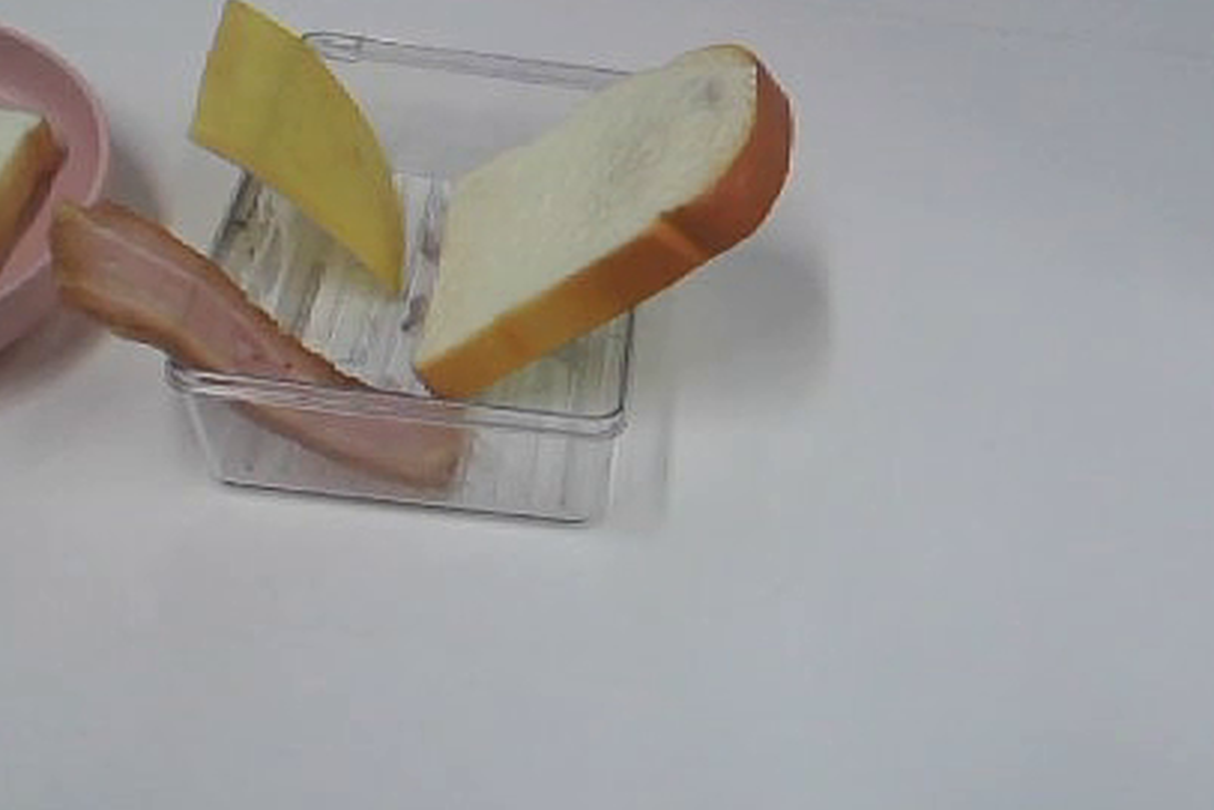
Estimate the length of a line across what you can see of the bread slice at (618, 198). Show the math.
Real size: about 13.1 cm
Edge pixels: (425, 318), (784, 96)
Size in pixels = sqrt((784 - 425)^2 + (318 - 96)^2) = 422 px
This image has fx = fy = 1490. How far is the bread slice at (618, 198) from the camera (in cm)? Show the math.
Depth = focal length * real size / size in pixels = 1490 * 13.1 / 422 = 46.3 cm
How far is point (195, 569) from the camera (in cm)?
43.6
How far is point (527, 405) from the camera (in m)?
0.479
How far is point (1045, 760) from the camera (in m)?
0.417
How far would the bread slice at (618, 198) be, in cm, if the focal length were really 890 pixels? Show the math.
Depth = focal length * real size / size in pixels = 890 * 13.1 / 422 = 27.6 cm
